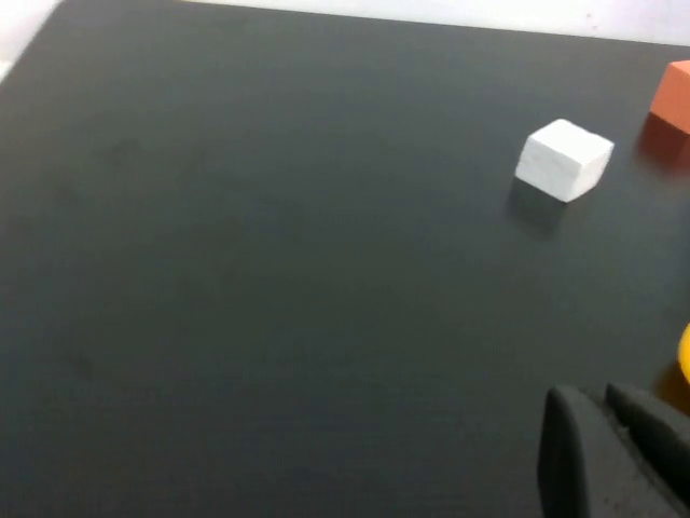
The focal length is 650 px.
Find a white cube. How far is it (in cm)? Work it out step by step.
Position in the image: (564, 159)
Edges: (526, 141), (600, 178)
Size in the image = sqrt((600 - 526)**2 + (178 - 141)**2) = 83 px
True size ~ 4.8 cm
Depth = focal length * true size / size in the image = 650 * 4.8 / 83 = 37.6 cm
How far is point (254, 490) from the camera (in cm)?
21.1
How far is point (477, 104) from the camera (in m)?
0.46
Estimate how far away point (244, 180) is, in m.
0.35
